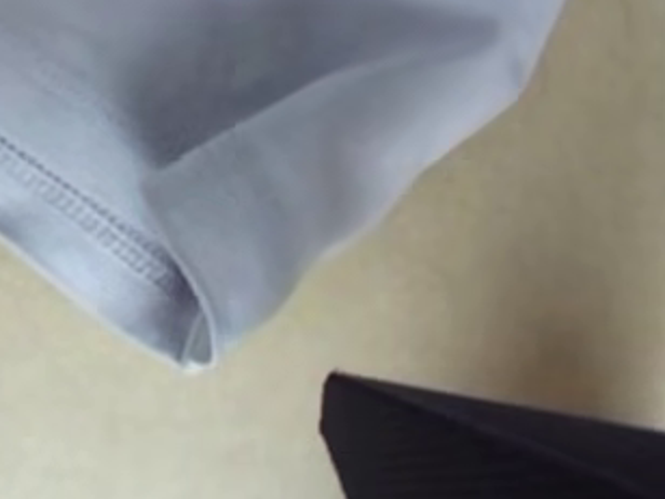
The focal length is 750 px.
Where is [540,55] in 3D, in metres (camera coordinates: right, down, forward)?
(0.054, -0.047, 0.179)

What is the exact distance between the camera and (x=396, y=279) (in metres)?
0.169

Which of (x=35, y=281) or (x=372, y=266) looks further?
(x=372, y=266)

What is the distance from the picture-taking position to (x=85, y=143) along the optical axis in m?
0.141

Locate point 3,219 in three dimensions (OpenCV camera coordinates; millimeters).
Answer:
(-64, -6, 136)

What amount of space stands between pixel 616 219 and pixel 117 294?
5.12 inches

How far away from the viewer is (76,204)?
0.142 metres

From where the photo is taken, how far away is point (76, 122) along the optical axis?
0.140 m

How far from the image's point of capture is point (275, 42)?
0.504 ft

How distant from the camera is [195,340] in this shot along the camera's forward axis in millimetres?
153

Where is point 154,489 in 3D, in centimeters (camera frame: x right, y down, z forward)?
(-3.6, 5.3, 15.4)

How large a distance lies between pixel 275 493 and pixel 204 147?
0.259 feet

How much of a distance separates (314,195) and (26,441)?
7.9 centimetres

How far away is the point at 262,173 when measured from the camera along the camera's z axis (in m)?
0.152

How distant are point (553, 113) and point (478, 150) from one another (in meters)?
0.025

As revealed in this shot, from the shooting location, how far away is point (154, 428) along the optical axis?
0.152 metres

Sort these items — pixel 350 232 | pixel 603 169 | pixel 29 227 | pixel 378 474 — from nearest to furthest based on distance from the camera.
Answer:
pixel 378 474, pixel 29 227, pixel 350 232, pixel 603 169

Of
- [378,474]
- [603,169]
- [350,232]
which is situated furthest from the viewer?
[603,169]

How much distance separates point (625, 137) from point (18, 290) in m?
0.157

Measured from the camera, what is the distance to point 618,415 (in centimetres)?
19.9

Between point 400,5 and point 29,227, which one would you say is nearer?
point 29,227

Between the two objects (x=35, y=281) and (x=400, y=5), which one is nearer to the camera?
(x=35, y=281)

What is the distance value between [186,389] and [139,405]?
1.0 centimetres
